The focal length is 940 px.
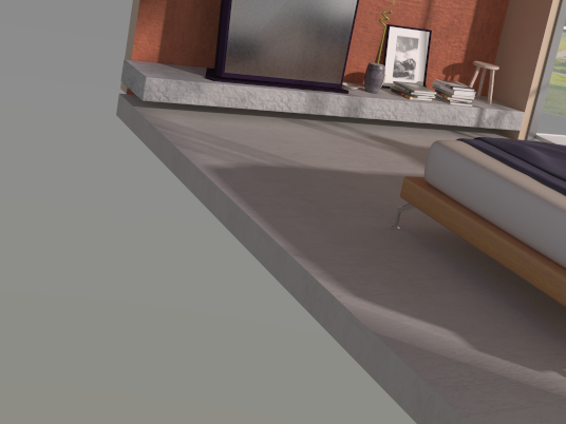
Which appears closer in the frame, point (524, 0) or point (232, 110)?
point (232, 110)

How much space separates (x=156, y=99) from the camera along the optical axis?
22.5 ft

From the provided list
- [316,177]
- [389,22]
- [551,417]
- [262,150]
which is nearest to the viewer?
[551,417]

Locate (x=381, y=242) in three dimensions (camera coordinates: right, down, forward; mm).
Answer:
(536, 162, 5082)

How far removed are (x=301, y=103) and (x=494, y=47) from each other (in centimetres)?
236

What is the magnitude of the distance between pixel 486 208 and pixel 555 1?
4.06 metres

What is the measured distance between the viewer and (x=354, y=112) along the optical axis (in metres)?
7.58

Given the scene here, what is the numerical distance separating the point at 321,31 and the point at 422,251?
2.84m

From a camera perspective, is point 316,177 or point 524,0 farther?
point 524,0

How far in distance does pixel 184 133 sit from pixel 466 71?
3277 mm

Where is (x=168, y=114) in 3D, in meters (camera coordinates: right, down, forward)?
(-0.85, -0.73, 6.96)

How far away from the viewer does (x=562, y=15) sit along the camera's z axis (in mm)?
8087

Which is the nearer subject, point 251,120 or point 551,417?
point 551,417

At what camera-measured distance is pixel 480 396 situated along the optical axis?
11.8 feet

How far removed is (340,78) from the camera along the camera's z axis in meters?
7.53

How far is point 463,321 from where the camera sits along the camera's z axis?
167 inches

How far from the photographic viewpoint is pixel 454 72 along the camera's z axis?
8569 millimetres

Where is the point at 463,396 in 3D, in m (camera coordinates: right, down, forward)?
(0.68, 0.70, 3.56)

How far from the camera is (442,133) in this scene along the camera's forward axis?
26.7 feet

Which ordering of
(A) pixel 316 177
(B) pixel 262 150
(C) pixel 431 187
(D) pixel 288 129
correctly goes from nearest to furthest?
(C) pixel 431 187 < (A) pixel 316 177 < (B) pixel 262 150 < (D) pixel 288 129

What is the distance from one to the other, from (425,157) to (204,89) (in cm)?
176

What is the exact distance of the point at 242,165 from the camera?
19.8 ft

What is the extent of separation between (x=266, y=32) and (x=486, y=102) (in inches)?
94.7
